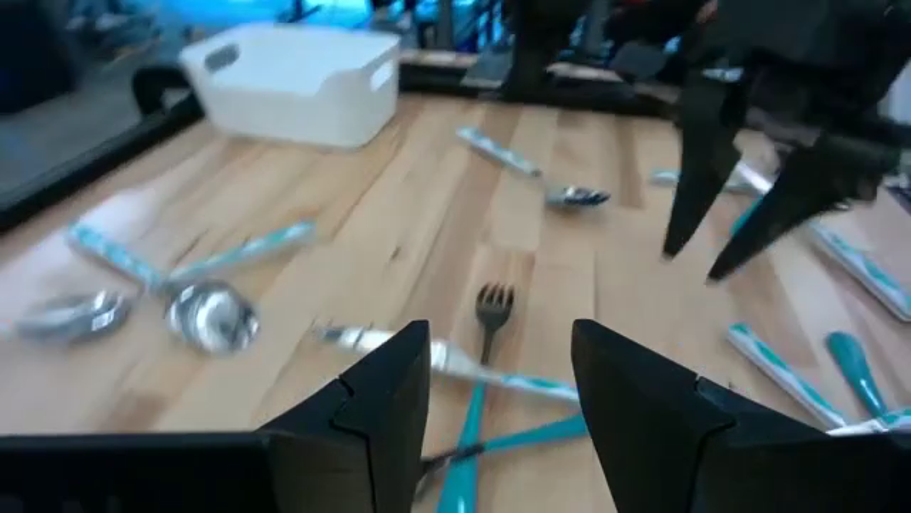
<question>Suppose the image is mirrored across its horizontal midline. Is the teal-handled spoon at (846, 349) then right or left of centre?</question>
<answer>right</answer>
<question>Slicing the image top to bottom at a point between the fork at (494, 299) and the teal-handled spoon at (846, 349), would the teal-handled spoon at (846, 349) be in the right or left half?</question>
<answer>right</answer>
